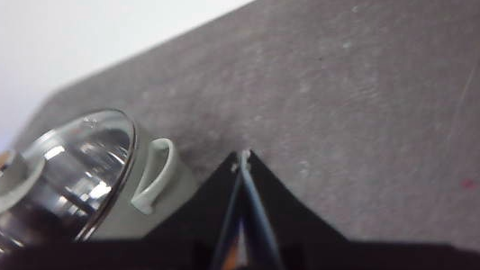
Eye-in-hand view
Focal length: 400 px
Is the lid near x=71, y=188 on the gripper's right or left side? Hmm, left.
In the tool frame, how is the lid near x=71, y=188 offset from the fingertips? Shift 0.206 m to the left, 0.226 m down and 0.300 m forward.
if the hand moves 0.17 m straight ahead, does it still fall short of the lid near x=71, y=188 yes
